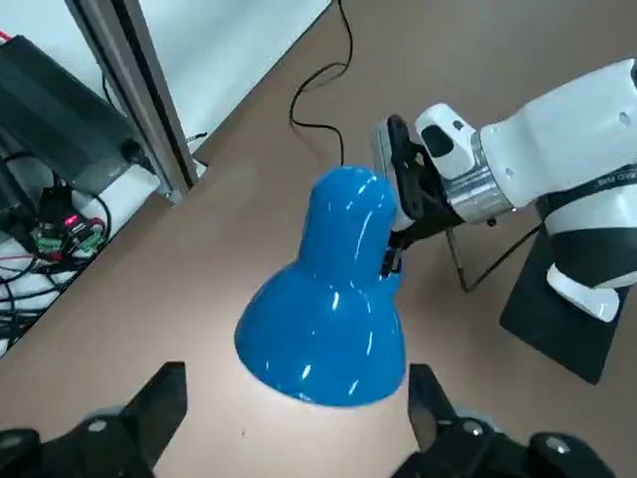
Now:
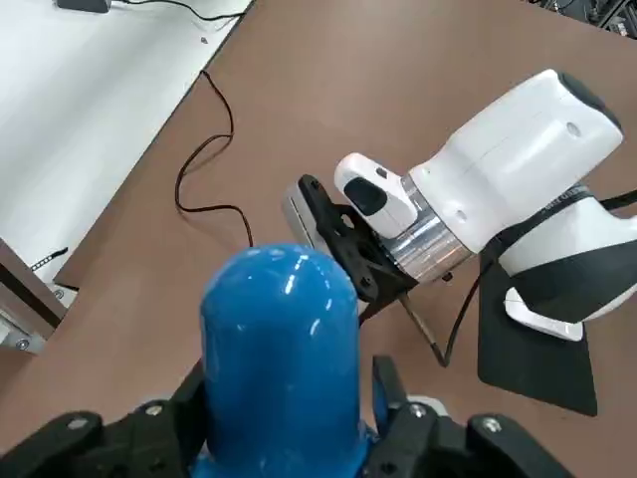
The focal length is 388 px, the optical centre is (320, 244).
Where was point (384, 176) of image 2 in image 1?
[458, 128]
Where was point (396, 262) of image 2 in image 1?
[448, 199]
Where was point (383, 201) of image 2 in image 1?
[449, 149]
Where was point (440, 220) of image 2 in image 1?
[491, 174]
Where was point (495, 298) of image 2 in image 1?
[540, 265]
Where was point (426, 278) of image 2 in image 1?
[471, 219]
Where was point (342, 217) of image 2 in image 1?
[417, 154]
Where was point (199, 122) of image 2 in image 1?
[323, 48]
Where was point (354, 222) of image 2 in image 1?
[425, 160]
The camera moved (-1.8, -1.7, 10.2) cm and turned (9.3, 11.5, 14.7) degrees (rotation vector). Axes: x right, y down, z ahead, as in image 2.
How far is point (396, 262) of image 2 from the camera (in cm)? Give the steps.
In image 1: (448, 199)
Lens distortion: small
With the camera's turn undone = (448, 199) rotated by (-9.3, -11.5, -14.7) degrees = (359, 243)
Disparity in x = 359 − 396 = -37 px
Pixels from centre = 359 − 320 = 39 px
Depth = (focal length × move right − pixels from centre × move ahead) ÷ disparity = (388 × (-1.8) − 39 × 10.2) ÷ (-37) = (-698.4 − 397.8) ÷ (-37) = -1096.2 ÷ (-37) = 29.6 cm
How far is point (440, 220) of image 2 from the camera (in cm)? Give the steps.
In image 1: (491, 174)
Lens distortion: small
With the camera's turn undone = (491, 174) rotated by (-9.3, -11.5, -14.7) degrees = (389, 211)
Disparity in x = 389 − 440 = -51 px
Pixels from centre = 389 − 320 = 69 px
Depth = (focal length × move right − pixels from centre × move ahead) ÷ disparity = (388 × (-1.8) − 69 × 10.2) ÷ (-51) = (-698.4 − 703.8) ÷ (-51) = -1402.2 ÷ (-51) = 27.5 cm
